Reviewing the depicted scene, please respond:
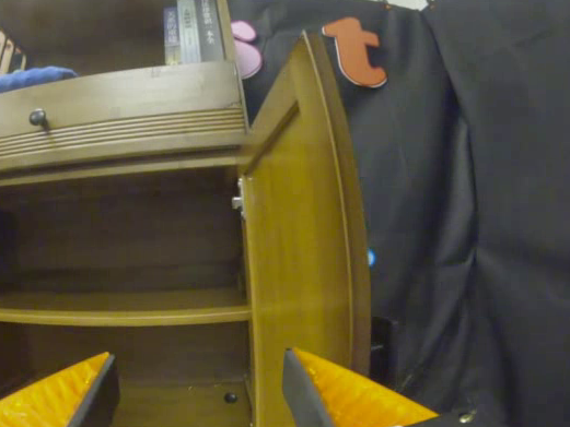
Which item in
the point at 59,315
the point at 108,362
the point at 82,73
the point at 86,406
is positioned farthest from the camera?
the point at 82,73

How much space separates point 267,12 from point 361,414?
109.1cm

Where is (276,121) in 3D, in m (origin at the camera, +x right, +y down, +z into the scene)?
(-0.004, -0.071, 0.235)

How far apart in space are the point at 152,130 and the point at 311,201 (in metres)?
0.320

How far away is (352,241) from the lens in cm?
14.5

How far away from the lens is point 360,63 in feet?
3.089

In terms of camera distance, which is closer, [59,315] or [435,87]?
[59,315]

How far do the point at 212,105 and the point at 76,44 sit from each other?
0.692 metres

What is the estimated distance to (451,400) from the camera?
0.911 meters

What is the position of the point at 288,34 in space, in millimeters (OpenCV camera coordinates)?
(40, -586, 904)

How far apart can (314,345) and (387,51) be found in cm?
106.9

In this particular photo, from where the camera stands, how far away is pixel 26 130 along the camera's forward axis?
15.04 inches

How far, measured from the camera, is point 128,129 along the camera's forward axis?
16.36 inches

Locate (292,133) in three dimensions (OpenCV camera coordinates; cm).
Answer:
(0.6, -5.5, 21.0)

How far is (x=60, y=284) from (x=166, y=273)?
0.262 m

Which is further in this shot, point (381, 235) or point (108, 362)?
point (381, 235)

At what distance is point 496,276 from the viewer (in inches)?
33.03

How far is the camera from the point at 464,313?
92.2 centimetres

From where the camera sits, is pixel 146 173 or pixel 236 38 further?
pixel 236 38

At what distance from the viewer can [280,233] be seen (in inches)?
10.39

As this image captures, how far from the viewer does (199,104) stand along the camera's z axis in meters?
0.439

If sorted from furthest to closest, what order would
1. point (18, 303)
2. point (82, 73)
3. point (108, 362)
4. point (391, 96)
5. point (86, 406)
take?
point (391, 96)
point (82, 73)
point (18, 303)
point (108, 362)
point (86, 406)

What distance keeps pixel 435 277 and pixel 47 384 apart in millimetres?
976
